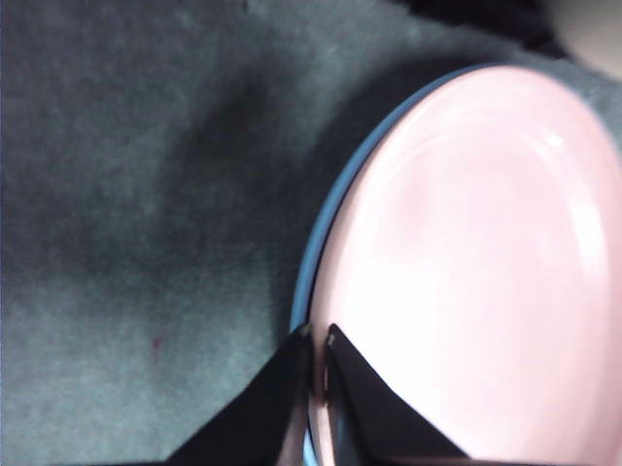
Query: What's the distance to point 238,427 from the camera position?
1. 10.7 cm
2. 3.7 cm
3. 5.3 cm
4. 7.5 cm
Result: 4. 7.5 cm
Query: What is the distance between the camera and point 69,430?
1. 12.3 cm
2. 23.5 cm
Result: 1. 12.3 cm
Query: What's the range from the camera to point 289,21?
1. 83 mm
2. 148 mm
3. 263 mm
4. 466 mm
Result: 2. 148 mm
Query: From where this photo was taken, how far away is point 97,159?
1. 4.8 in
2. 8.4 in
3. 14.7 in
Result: 1. 4.8 in
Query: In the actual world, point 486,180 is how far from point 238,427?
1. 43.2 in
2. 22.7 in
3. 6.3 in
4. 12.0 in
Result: 3. 6.3 in
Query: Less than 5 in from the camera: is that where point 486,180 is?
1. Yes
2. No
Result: 2. No
